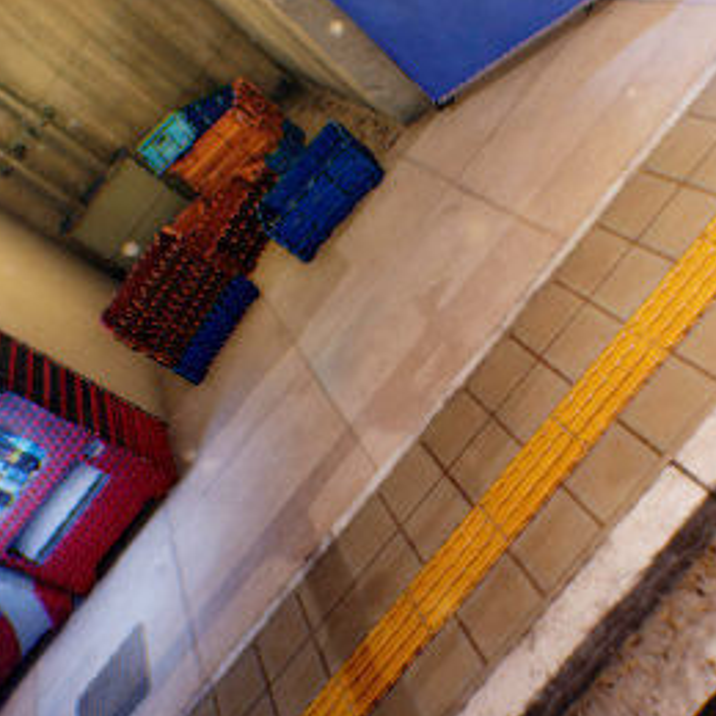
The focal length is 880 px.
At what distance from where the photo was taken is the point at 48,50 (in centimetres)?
931

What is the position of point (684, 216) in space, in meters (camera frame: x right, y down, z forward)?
(1.47, -0.63, 3.81)

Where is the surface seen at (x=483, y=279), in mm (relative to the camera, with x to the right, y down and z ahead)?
(717, -423, 4828)

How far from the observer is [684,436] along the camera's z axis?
3.14 metres

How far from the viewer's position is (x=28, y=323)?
7.10 meters

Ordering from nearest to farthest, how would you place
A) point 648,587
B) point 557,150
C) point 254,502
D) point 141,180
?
point 648,587
point 557,150
point 254,502
point 141,180

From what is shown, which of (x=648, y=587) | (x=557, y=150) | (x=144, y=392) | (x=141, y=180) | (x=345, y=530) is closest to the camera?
(x=648, y=587)

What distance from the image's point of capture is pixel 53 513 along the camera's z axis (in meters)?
6.33

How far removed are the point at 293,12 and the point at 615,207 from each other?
10.4 feet

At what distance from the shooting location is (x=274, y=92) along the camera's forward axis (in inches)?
395

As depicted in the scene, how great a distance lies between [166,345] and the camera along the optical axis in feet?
23.2

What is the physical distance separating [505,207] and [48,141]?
6.19 metres

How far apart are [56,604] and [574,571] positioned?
4540 mm

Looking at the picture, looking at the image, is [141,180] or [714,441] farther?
[141,180]

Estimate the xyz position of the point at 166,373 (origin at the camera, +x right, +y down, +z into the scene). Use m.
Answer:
(-1.63, 0.16, 8.05)

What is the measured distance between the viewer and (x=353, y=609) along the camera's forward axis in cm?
411

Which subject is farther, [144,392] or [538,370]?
[144,392]

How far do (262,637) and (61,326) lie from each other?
3926 millimetres

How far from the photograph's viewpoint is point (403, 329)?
5.21 m

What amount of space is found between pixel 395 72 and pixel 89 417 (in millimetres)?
3262

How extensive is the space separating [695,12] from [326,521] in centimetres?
339

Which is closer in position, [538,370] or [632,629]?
[632,629]

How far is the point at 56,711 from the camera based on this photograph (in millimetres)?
5984
